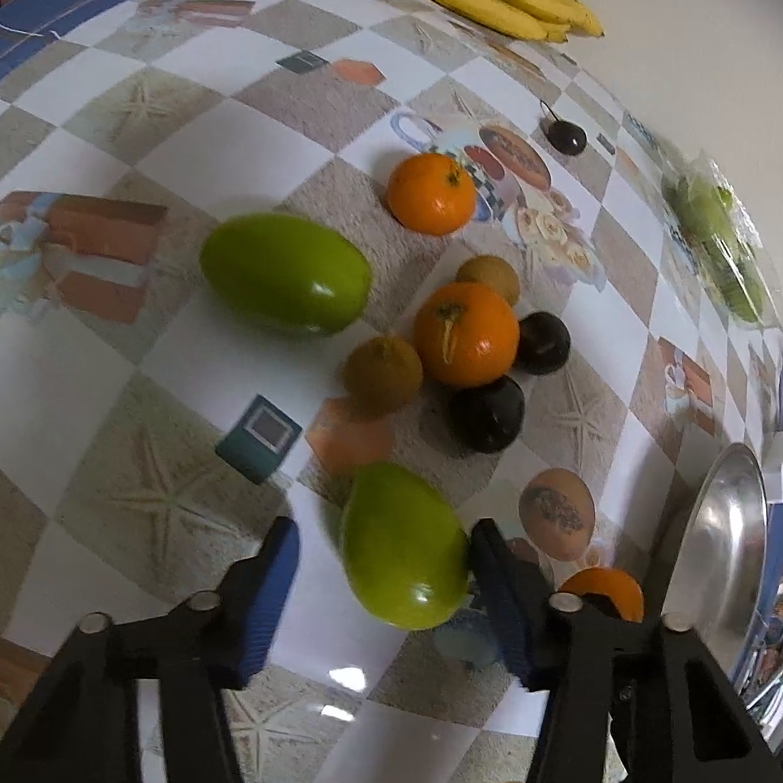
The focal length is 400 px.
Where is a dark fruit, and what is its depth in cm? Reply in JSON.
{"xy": [486, 416], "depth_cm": 13.4}
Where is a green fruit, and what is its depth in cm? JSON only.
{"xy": [285, 271], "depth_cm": 10.4}
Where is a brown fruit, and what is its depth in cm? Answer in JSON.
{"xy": [489, 271], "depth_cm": 14.1}
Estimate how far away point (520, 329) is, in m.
0.151
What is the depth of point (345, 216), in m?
0.145
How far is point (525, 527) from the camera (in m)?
0.157
